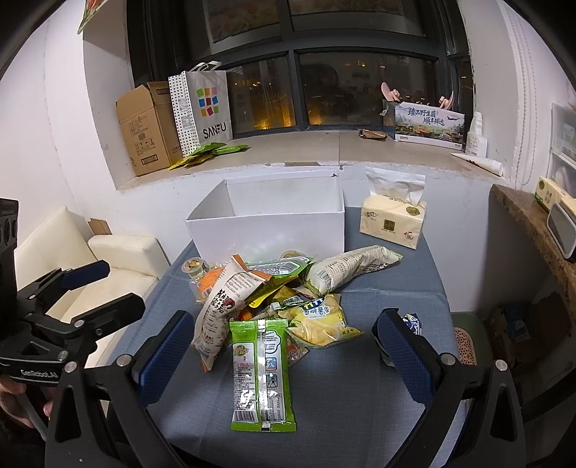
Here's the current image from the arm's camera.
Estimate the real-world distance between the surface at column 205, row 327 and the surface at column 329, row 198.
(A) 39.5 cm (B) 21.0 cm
A
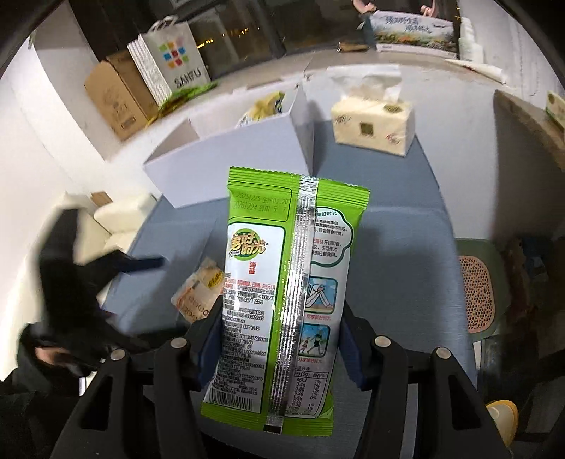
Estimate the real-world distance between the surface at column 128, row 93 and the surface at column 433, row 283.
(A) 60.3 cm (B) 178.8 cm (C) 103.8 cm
C
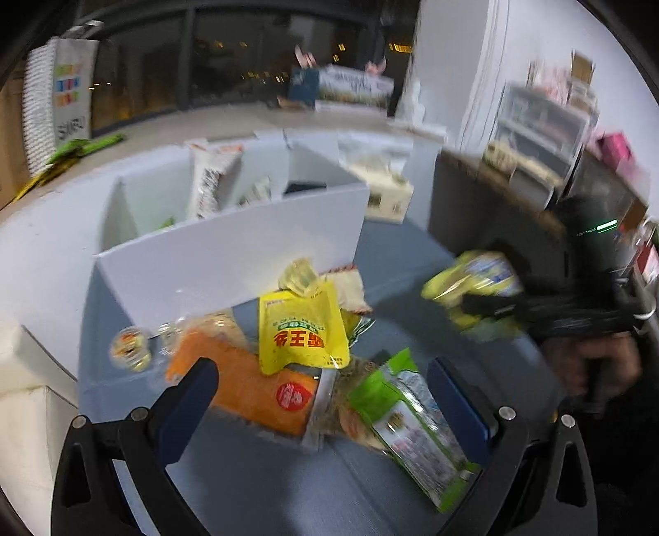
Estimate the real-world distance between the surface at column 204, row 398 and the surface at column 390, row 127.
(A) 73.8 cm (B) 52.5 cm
A
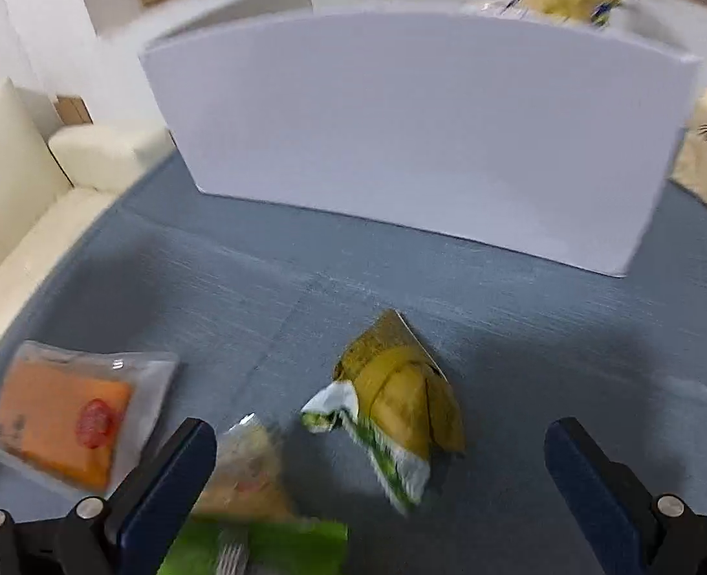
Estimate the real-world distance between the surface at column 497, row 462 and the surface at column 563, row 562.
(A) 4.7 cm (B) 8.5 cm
A
